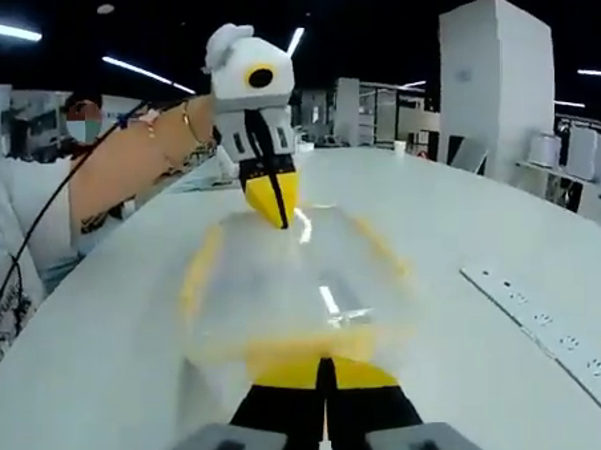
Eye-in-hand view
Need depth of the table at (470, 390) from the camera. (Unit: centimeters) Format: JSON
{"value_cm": 14.8}
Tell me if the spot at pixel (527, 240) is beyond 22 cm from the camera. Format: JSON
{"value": true}
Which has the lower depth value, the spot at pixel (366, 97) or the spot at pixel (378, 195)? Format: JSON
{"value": "spot at pixel (378, 195)"}
